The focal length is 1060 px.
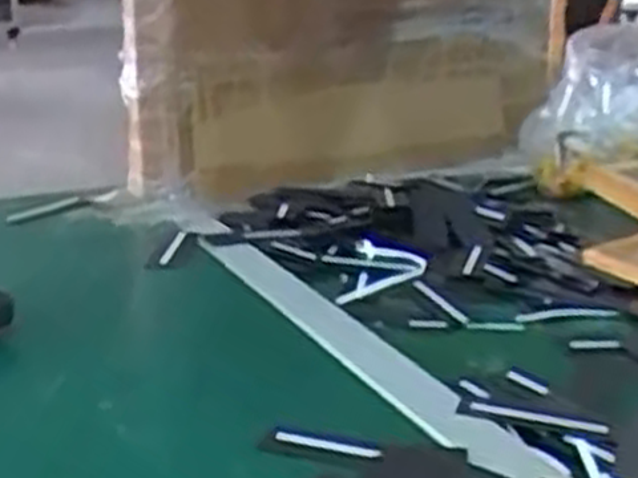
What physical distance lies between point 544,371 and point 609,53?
800mm

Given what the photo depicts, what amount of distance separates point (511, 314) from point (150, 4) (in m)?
0.504

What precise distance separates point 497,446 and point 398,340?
184 millimetres

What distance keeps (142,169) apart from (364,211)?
0.824ft

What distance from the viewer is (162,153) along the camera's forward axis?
1108 mm

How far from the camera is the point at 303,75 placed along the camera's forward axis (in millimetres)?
1253

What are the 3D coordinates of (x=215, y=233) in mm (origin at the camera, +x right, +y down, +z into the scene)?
(-98, -6, 998)

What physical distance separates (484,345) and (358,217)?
28.8 cm

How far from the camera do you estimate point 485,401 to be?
2.176ft

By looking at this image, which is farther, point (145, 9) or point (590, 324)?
point (145, 9)

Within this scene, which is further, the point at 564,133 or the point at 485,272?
the point at 564,133

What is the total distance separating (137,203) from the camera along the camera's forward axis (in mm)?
1060

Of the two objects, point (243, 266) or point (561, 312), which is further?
point (243, 266)

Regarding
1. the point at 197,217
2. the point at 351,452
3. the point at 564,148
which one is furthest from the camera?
the point at 564,148

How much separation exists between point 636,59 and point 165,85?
0.669 m

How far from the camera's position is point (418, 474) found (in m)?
0.581

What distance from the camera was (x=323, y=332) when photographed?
2.558 feet

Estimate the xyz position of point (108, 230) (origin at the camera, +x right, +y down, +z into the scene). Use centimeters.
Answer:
(-20.5, -0.8, 102.1)

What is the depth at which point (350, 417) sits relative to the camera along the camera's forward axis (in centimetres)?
70.9

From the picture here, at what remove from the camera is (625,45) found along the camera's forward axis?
1.396 metres

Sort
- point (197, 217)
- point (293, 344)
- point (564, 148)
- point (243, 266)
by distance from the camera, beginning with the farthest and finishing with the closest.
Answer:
point (564, 148), point (197, 217), point (243, 266), point (293, 344)

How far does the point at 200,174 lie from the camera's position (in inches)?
42.58

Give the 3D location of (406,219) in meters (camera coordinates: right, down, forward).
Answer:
(0.083, -0.019, 1.016)
